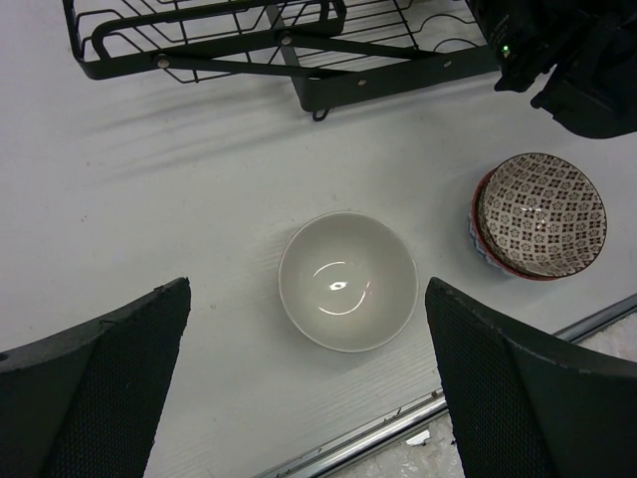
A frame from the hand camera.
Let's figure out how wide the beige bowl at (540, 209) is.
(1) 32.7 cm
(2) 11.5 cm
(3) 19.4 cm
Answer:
(2) 11.5 cm
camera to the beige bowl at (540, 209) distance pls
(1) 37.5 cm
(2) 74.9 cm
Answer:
(1) 37.5 cm
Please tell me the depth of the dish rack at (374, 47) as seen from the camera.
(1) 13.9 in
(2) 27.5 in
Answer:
(1) 13.9 in
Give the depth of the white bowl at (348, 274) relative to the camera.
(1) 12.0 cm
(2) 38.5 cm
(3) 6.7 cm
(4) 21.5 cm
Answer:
(2) 38.5 cm
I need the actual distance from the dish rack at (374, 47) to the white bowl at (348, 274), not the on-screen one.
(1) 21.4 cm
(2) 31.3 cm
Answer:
(1) 21.4 cm
